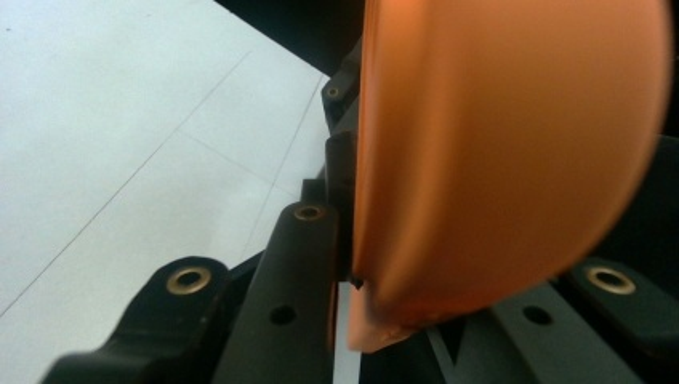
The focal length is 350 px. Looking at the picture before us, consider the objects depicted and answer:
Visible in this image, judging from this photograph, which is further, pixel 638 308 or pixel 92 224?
pixel 92 224

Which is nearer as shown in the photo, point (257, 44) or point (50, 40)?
point (50, 40)

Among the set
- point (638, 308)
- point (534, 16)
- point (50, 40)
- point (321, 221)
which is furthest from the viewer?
point (50, 40)

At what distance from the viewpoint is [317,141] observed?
0.391 metres

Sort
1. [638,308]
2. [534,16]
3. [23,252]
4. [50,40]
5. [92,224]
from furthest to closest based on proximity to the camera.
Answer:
1. [50,40]
2. [92,224]
3. [23,252]
4. [638,308]
5. [534,16]

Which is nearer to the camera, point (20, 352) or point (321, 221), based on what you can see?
point (321, 221)

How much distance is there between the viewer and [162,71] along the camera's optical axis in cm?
31.8

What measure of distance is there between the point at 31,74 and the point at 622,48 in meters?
0.328

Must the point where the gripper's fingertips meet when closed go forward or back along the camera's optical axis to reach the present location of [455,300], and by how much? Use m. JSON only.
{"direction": "back", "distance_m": 0.050}

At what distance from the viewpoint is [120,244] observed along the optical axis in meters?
0.210

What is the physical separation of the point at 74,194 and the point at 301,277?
0.217m

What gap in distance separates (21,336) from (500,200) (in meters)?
0.216

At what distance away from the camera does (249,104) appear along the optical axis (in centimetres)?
36.1

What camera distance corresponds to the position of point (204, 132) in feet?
0.993

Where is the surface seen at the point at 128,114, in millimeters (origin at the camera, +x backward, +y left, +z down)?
(-269, 164, -61)

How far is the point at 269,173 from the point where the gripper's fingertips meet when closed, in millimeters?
222

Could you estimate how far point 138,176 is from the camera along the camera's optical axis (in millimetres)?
242

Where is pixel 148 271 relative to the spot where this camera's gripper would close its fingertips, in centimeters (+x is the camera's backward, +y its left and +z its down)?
(-10.1, 12.0, 5.2)

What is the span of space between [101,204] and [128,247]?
1.35 inches

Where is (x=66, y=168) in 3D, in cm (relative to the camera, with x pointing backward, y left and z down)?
(-21.7, 17.2, -1.5)

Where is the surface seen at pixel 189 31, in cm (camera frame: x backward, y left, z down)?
(-38.0, 16.5, -17.7)

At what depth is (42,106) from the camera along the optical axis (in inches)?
9.18

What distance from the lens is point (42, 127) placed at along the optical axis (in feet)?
0.738

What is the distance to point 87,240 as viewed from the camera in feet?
0.656

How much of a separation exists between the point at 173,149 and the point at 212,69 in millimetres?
128

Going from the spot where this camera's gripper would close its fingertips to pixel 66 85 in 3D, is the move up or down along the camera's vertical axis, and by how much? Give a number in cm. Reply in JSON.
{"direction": "up", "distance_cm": 7.4}

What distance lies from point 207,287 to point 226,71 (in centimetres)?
35.8
